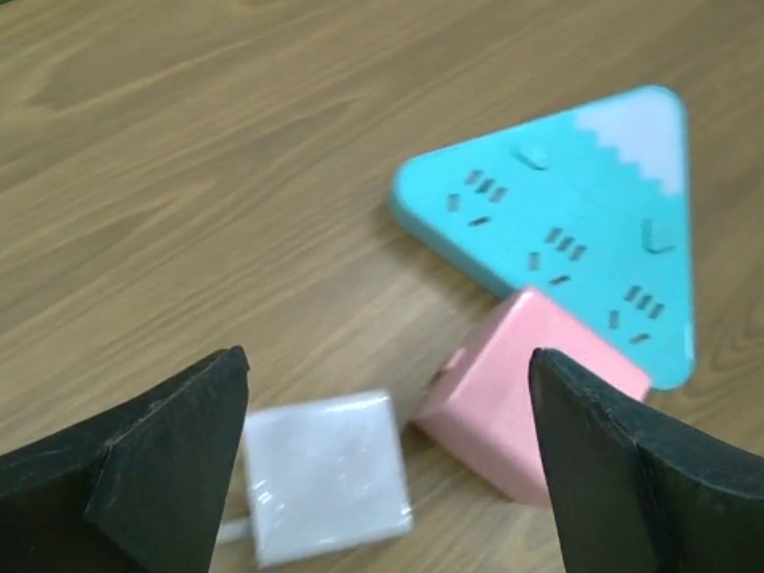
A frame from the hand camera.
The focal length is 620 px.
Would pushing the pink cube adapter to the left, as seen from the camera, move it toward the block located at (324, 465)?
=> yes
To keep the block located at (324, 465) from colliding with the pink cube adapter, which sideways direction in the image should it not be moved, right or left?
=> right
